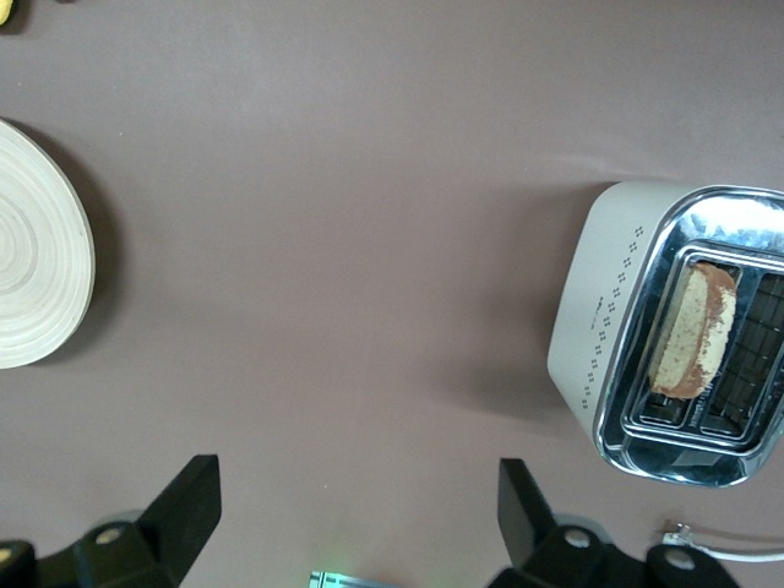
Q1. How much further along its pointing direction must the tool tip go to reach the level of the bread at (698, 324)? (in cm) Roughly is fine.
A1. The bread at (698, 324) is 18 centimetres ahead.

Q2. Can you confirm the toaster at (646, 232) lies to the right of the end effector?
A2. Yes

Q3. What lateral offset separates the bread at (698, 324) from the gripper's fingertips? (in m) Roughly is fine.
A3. From here, 0.23 metres right.

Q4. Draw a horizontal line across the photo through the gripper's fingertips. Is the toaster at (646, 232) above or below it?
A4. The toaster at (646, 232) appears above the gripper's fingertips in the photo.

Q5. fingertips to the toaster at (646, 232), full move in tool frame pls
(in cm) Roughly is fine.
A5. Move 21 centimetres right, 9 centimetres up and 22 centimetres forward.

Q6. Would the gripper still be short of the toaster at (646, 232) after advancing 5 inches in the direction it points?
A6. Yes

